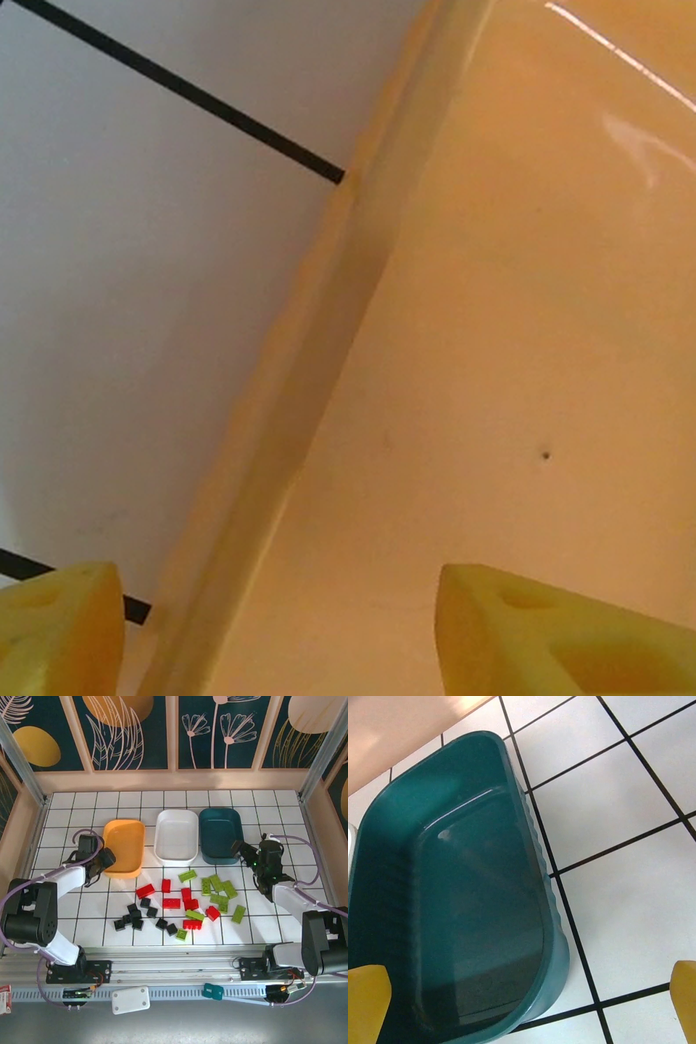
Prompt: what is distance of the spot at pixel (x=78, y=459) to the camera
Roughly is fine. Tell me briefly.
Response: About 12 cm.

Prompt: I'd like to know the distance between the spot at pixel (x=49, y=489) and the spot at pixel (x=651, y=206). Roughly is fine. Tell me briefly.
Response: My estimate is 16 cm.

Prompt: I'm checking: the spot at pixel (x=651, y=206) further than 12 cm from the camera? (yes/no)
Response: yes

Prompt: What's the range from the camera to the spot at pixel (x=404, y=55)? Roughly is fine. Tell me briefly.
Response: The spot at pixel (x=404, y=55) sits about 17 cm away.

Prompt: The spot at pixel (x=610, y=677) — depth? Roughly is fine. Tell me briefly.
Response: About 8 cm.

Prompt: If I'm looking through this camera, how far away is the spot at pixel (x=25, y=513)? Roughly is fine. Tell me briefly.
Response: The camera is 12 cm from the spot at pixel (x=25, y=513).

